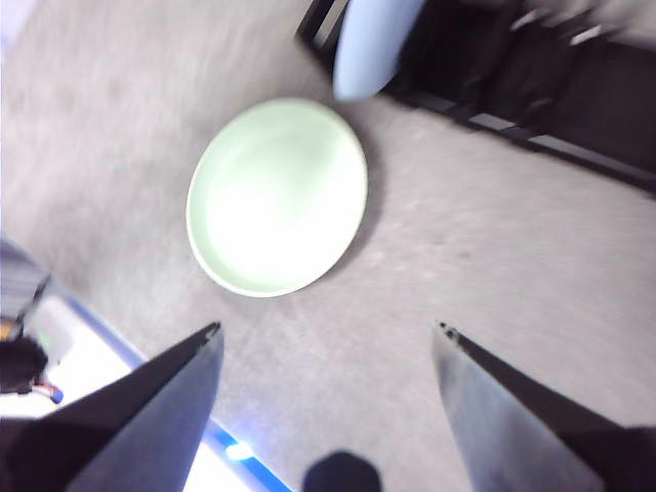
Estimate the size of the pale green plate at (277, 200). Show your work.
Actual size ≈ 20.1 cm
Opposite edges: (230, 290), (322, 107)
Size in pixels = √((322 - 230)² + (290 - 107)²) = 205 px
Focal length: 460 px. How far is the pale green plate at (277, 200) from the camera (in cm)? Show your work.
Distance from the camera = focal length × actual size / size in pixels = 460 × 20.1 / 205 = 45.1 cm
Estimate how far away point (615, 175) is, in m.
0.356
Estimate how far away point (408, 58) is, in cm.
40.0
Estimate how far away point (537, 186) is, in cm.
38.4
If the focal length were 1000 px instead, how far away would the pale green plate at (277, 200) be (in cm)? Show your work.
Distance from the camera = focal length × actual size / size in pixels = 1000 × 20.1 / 205 = 98.0 cm
